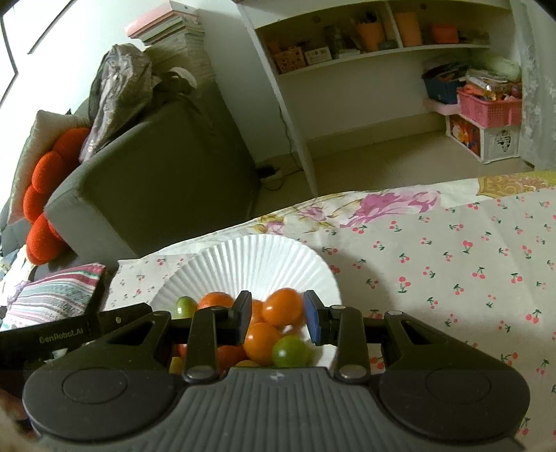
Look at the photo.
Input: What is the distance between the camera and the surface at <399, 220>?
[A] 152 mm
[B] 280 mm
[C] 45 mm
[D] 83 mm
Output: B
Input: What's the distance from my viewpoint to the surface at <243, 239>?
[A] 285 mm
[B] 438 mm
Output: A
Input: What's the as-the-crow-flies distance from the surface at <399, 220> to the surface at <490, 230>?
[A] 38 mm
[B] 199 mm
[C] 115 mm
[D] 66 mm
Output: C
Input: Distance of the surface at <105, 258> from the lens?
[A] 426 mm
[B] 666 mm
Output: A
